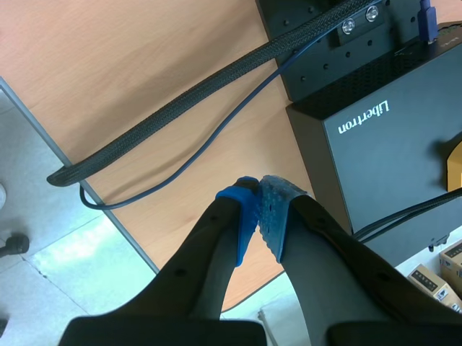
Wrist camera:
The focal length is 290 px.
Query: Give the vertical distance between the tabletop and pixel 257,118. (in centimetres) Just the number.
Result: 0.0
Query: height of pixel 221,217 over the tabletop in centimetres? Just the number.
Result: 22.3
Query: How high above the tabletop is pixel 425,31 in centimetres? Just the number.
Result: 3.1
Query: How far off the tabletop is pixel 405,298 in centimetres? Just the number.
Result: 27.0
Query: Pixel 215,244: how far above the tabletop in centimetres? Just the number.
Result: 23.7
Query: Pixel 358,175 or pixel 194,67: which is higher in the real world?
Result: pixel 358,175
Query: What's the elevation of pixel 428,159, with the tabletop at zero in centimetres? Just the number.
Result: 7.7
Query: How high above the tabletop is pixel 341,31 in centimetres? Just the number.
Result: 1.7
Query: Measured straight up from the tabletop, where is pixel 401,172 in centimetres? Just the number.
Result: 7.7
